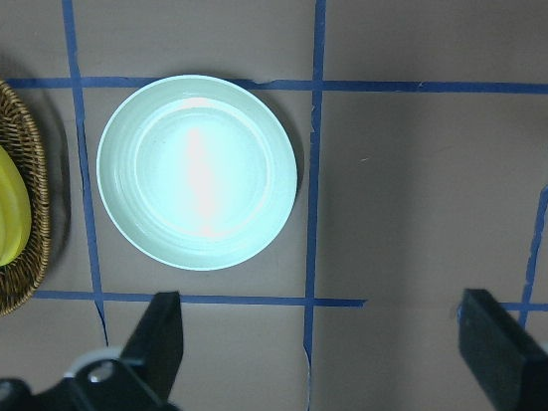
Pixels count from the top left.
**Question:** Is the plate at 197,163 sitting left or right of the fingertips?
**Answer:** left

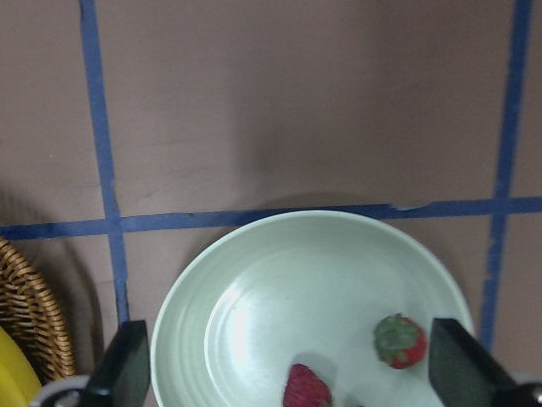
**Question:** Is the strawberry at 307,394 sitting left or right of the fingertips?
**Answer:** right

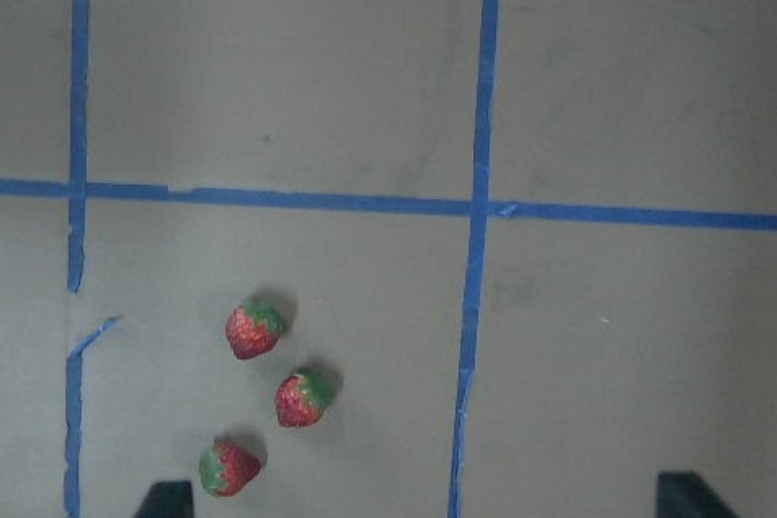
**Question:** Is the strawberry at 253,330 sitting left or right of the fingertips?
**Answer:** left

